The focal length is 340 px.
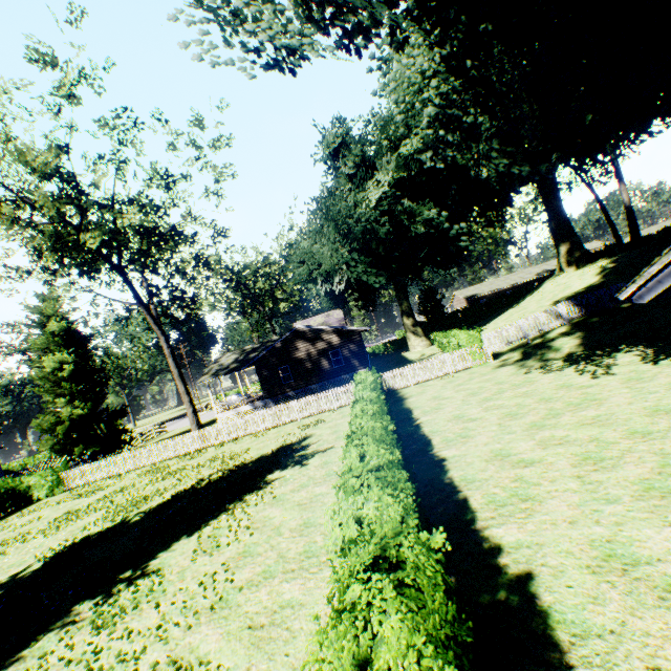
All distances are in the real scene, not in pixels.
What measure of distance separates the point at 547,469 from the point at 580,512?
1655 mm

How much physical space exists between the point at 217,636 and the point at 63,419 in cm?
3048

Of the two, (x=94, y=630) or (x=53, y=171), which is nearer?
(x=94, y=630)

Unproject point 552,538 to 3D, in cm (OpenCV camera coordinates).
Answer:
(346, 325, 537)

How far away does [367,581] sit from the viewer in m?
3.50

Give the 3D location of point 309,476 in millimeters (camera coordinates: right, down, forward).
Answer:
(-873, 4794, 11406)

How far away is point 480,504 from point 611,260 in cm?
3277

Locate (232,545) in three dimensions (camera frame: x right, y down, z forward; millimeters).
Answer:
(-2585, 5262, 8398)

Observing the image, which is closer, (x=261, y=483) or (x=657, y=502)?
(x=657, y=502)

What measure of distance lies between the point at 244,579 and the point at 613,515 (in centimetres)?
685

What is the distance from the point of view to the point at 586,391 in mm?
11070

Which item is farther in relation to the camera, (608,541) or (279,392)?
(279,392)

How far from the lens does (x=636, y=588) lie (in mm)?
4148

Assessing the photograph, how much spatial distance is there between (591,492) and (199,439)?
21411 mm

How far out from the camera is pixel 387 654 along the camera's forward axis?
2.37 metres

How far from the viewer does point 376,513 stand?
14.3 feet

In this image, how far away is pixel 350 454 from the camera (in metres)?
6.64

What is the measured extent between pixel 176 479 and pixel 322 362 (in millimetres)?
16435

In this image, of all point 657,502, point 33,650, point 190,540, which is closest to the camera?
point 657,502

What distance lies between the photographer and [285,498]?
1023 centimetres

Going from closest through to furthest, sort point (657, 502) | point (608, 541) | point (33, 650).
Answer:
1. point (608, 541)
2. point (657, 502)
3. point (33, 650)

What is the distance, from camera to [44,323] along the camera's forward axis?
96.4 feet

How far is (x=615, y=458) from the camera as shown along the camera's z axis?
6.92m
